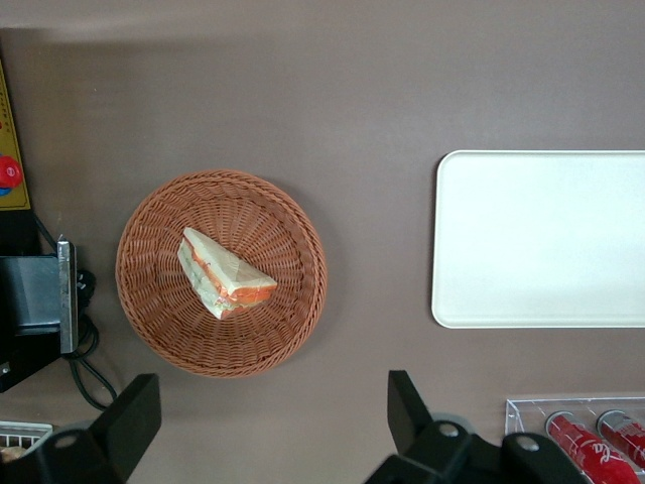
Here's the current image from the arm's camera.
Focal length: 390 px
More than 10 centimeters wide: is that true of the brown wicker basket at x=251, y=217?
yes
